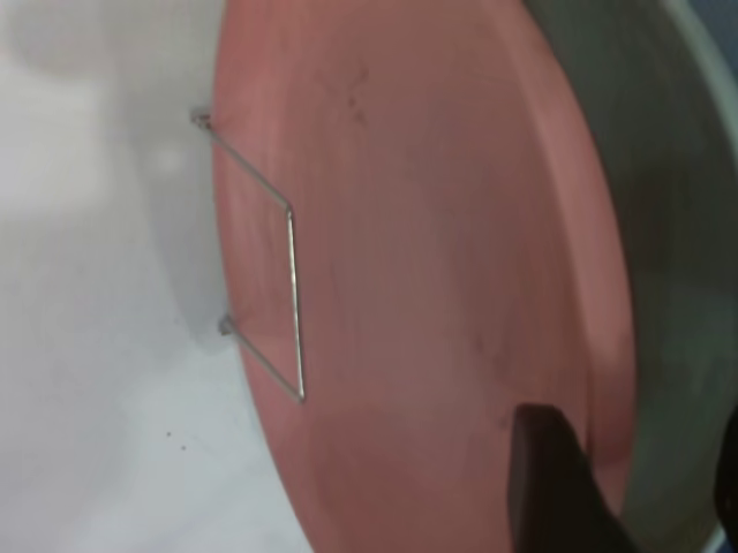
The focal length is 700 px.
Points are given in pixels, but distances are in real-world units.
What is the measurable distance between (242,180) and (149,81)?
0.05 meters

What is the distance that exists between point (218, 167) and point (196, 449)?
0.417 ft

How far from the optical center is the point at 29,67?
248 mm

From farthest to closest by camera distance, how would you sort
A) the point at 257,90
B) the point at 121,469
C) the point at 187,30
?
the point at 121,469 > the point at 187,30 > the point at 257,90

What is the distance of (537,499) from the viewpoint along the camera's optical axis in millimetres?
93

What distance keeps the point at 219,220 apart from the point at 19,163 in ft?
0.24

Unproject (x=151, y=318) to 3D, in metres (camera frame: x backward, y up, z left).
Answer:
(-0.289, -0.015, 0.087)

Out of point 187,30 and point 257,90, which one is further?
point 187,30

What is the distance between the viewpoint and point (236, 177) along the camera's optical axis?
267mm

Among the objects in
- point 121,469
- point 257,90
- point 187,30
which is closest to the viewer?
point 257,90

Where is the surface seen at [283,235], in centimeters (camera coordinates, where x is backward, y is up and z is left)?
(-25.7, 1.7, 2.9)

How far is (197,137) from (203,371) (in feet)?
0.33

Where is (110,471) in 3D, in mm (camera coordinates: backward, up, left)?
(-299, -80, 107)

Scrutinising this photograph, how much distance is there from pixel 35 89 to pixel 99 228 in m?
0.05

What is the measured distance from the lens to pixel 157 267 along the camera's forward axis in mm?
285

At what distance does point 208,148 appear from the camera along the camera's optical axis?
0.919 feet

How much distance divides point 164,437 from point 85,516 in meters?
0.05

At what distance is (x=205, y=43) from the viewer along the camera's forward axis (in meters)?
0.27

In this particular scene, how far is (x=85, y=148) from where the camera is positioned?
263 mm

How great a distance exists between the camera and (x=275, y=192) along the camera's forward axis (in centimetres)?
25.3

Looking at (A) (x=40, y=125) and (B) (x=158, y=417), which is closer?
(A) (x=40, y=125)

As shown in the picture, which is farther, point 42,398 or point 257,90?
point 42,398

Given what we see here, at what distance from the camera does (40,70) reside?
0.821ft
